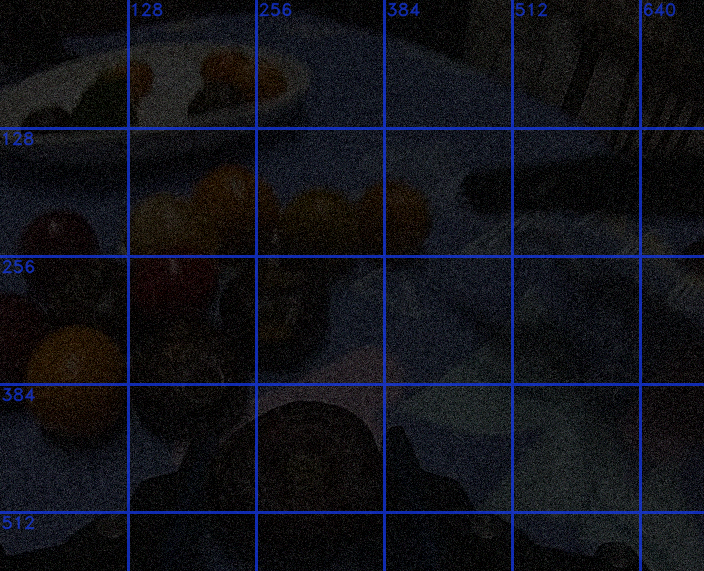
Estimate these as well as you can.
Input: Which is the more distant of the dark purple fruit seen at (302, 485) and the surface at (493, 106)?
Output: the surface at (493, 106)
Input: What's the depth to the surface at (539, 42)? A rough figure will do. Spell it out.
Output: one hundred thirty-four centimetres
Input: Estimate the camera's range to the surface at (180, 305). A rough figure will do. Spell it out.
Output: fifteen centimetres
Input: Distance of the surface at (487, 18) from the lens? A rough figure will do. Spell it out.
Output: one hundred forty-seven centimetres
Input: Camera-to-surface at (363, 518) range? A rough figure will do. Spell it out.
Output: ten centimetres
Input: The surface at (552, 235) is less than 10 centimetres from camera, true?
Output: no
